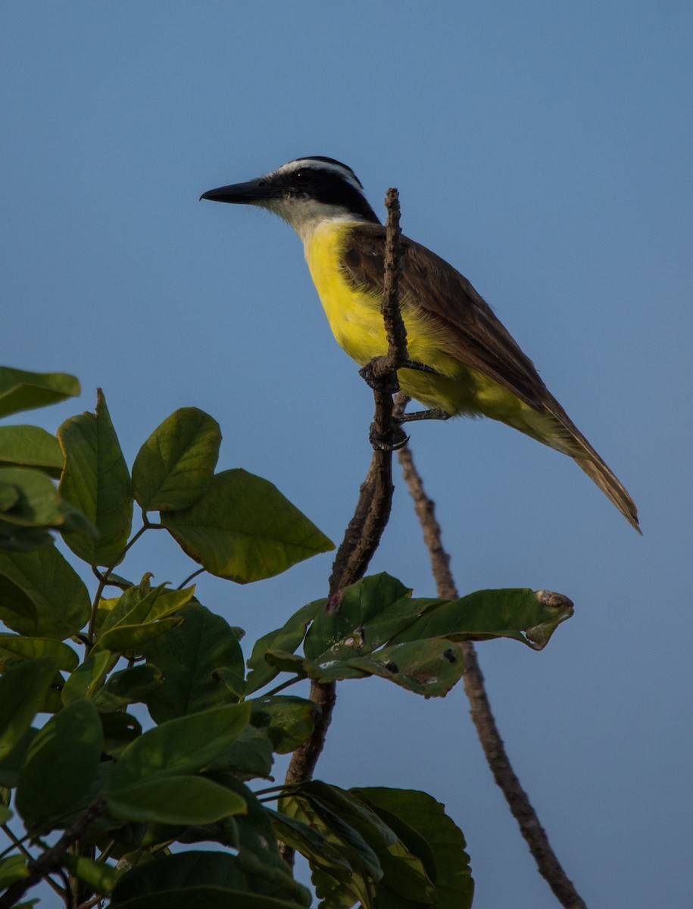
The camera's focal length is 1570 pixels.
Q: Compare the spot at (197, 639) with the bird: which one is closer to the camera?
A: The spot at (197, 639)
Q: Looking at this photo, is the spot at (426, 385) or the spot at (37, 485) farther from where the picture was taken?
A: The spot at (426, 385)
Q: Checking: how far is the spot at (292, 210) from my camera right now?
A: 31.8 in
